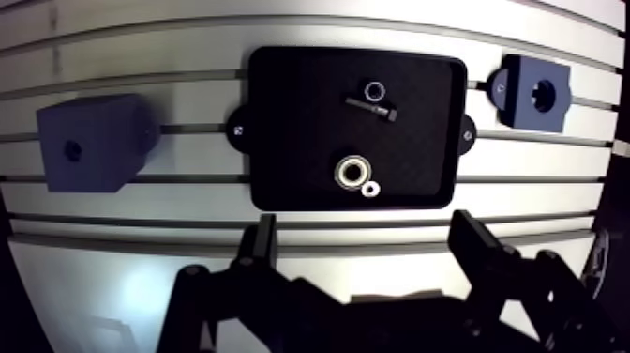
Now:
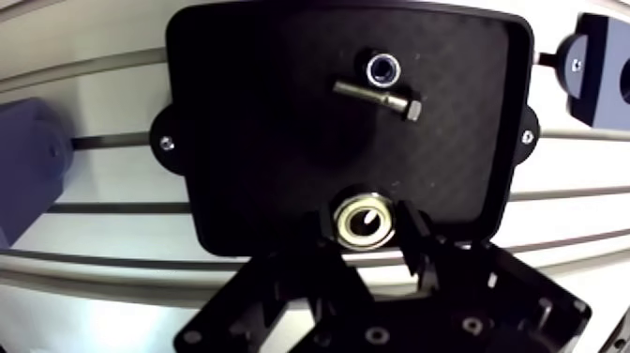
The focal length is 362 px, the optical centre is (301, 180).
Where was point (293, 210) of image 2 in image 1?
[316, 180]
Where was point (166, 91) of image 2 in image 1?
[240, 97]
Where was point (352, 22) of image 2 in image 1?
[357, 62]
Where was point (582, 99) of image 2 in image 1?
[506, 110]
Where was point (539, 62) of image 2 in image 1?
[476, 88]
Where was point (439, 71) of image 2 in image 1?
[407, 93]
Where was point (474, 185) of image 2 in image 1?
[433, 168]
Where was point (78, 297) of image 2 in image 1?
[137, 254]
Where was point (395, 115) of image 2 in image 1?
[380, 118]
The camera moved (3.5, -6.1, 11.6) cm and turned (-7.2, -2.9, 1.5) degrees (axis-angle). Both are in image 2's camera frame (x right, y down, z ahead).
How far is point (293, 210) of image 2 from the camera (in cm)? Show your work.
In image 1: (316, 180)
Lens distortion: small
Without the rotation = (316, 180) rotated by (7.2, 2.9, -1.5) degrees = (334, 134)
Parallax in y = 134 - 210 = -76 px
Pixels from centre = 134 - 180 = -46 px
Depth = (focal length × move down - pixels from centre × move ahead) / parallax = (362 × (-6.1) - (-46) × 11.6) / (-76) = (-2208.2 - (-533.6)) / (-76) = -1674.6 / (-76) = 22.0 cm
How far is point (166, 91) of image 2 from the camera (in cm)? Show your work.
In image 1: (240, 97)
Lens distortion: too large to triangulate
Depth by eye ≈ 19.4 cm
